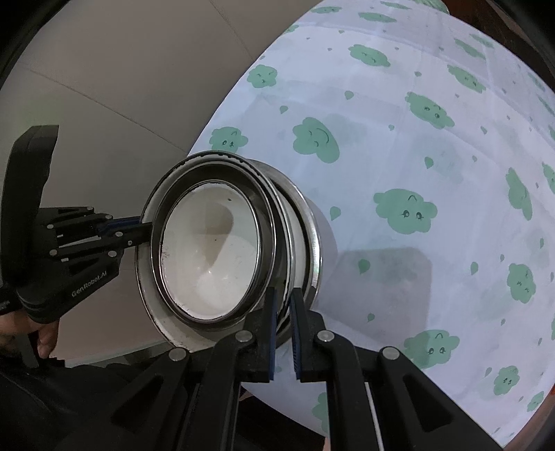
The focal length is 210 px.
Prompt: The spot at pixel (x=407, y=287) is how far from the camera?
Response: 18 cm

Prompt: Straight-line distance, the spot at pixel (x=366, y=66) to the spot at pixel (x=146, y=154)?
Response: 52 cm

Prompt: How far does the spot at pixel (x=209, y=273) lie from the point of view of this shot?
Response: 18 cm

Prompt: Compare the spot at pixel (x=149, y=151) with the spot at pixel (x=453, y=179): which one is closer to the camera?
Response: the spot at pixel (x=453, y=179)

